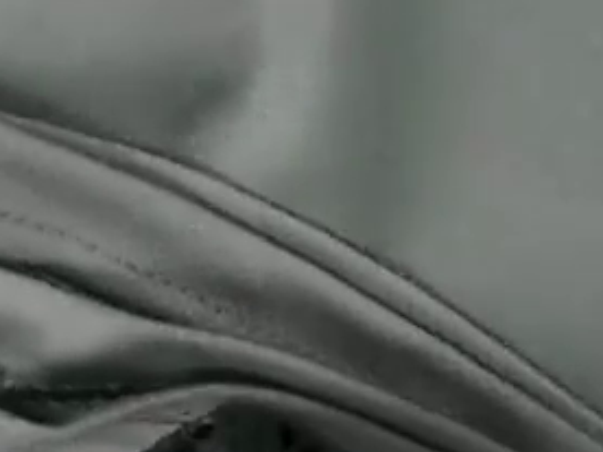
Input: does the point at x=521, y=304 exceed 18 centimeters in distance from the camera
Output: No.
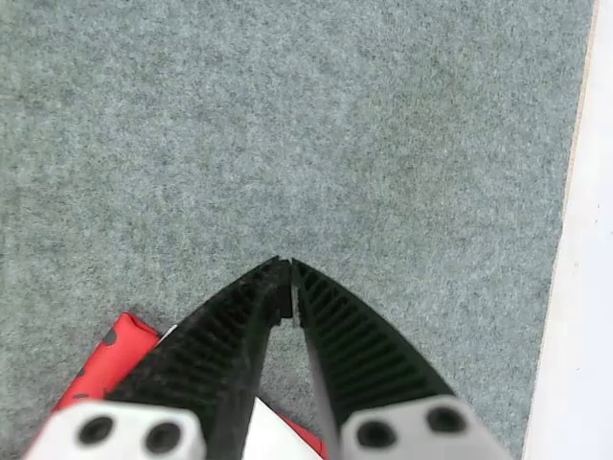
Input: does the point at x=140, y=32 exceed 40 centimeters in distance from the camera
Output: No.
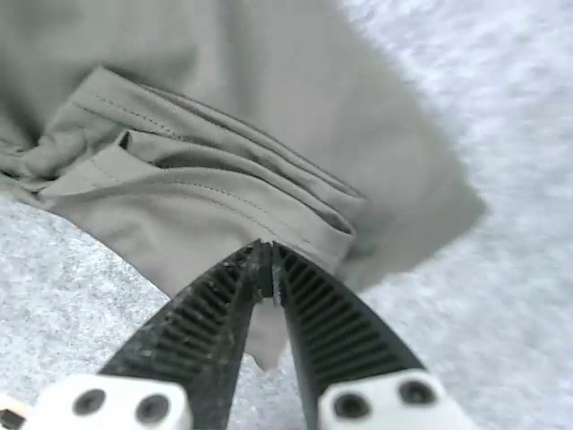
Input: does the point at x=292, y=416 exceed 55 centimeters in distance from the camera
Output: No.
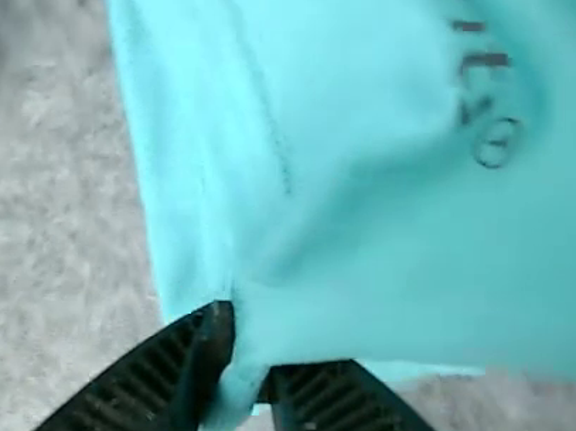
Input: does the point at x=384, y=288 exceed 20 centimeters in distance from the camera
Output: No.
